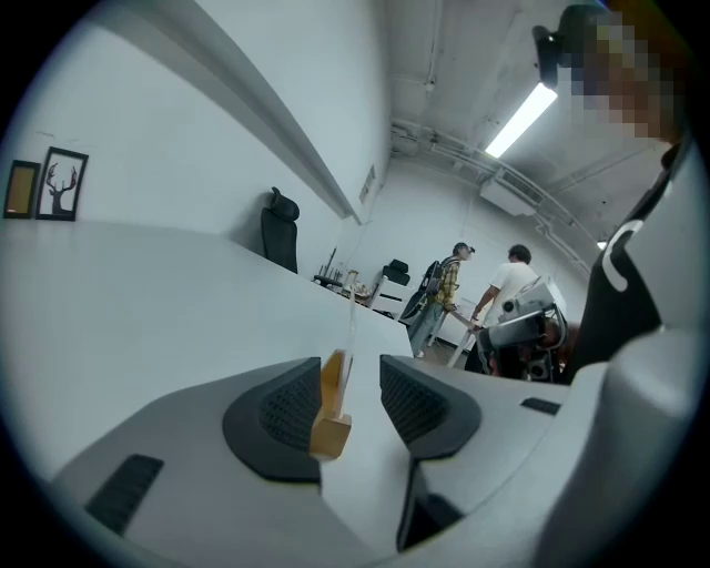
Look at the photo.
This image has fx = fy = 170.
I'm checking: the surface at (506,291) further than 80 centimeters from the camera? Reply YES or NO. YES
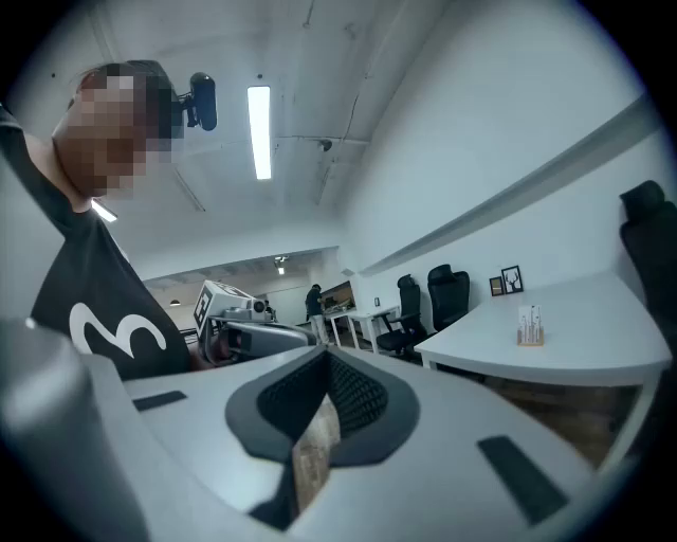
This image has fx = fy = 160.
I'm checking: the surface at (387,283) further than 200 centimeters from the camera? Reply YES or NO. YES
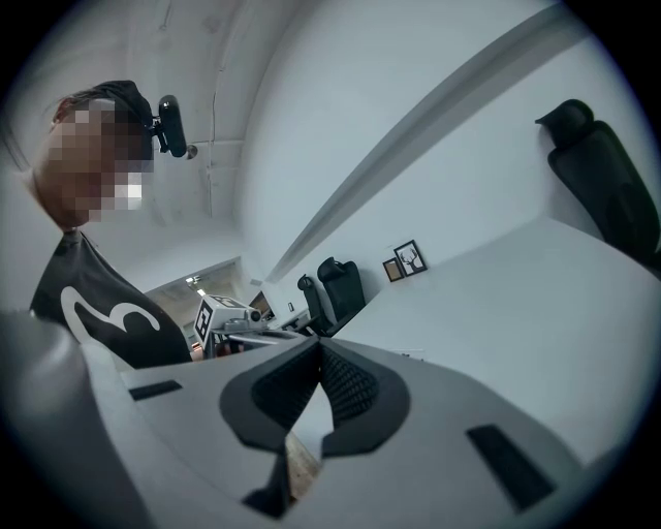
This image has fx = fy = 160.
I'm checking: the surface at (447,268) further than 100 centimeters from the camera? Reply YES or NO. NO
